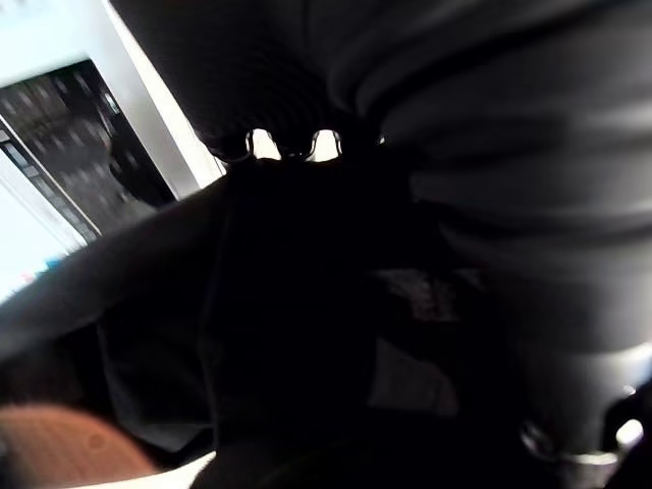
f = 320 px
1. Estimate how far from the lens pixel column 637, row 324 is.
6.3 cm
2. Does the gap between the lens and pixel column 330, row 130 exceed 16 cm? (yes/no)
no
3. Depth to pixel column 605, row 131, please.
4.5 cm
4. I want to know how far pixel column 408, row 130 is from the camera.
5.8 cm
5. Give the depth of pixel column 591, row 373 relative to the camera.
6.9 cm
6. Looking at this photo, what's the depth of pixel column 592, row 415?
7.5 cm
